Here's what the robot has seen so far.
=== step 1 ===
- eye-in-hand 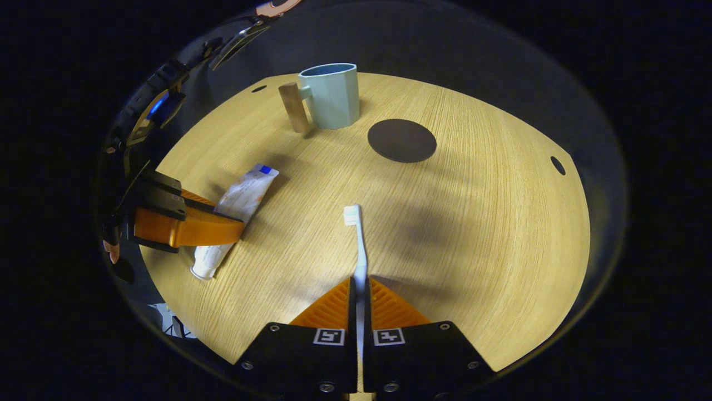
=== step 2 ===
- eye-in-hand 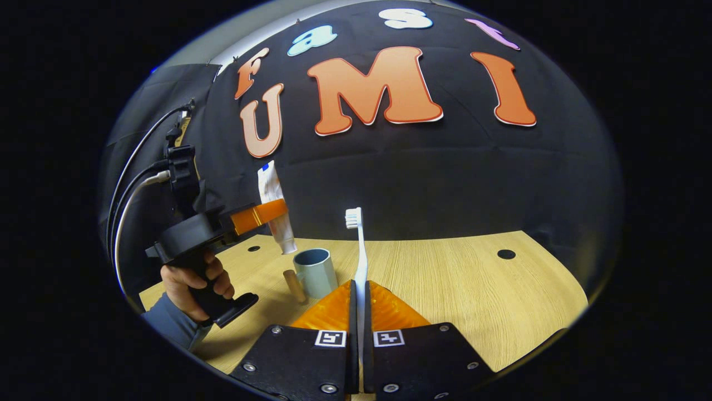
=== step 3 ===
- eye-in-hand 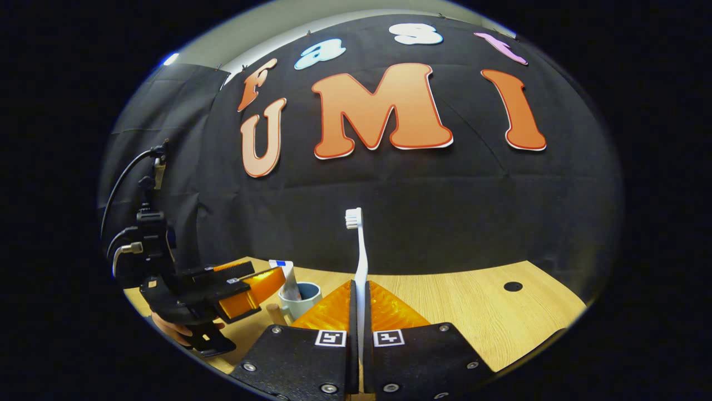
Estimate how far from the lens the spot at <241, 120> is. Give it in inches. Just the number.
23.1
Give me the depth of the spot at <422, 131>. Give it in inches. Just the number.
13.9
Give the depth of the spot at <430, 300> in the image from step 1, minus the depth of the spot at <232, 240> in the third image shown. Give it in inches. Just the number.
-21.5
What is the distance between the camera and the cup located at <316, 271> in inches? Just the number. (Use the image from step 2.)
11.0
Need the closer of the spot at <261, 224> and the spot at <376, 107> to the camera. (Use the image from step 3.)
spot at <376, 107>
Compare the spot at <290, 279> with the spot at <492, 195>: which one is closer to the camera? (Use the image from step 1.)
spot at <290, 279>
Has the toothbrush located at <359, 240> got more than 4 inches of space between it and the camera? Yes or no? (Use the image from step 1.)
Yes.
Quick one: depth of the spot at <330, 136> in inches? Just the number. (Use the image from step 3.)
17.2
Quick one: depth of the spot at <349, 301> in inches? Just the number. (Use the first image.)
4.2
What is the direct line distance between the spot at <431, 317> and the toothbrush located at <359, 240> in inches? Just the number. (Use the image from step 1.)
4.5
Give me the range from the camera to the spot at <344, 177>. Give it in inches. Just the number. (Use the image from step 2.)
19.9
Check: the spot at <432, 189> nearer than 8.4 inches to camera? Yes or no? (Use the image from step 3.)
No.
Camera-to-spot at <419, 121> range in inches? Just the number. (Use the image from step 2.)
14.5
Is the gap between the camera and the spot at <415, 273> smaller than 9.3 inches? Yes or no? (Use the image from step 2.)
No.
